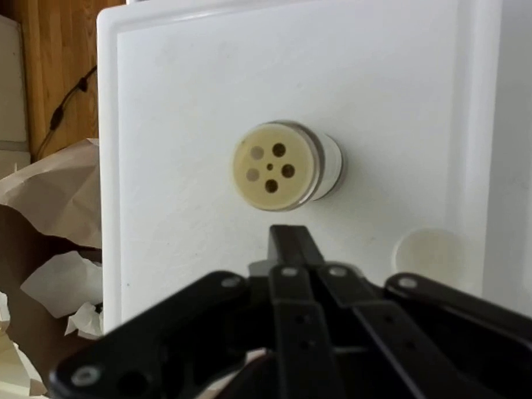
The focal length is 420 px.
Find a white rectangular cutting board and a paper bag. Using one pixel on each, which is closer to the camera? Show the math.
White rectangular cutting board: pixel (367, 68), depth ~ 27.1 cm
Paper bag: pixel (33, 215), depth ~ 51.5 cm
Compare the depths: 27.1 < 51.5
Answer: white rectangular cutting board
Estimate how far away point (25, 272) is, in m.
0.626
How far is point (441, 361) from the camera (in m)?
0.083
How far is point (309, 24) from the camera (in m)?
0.285
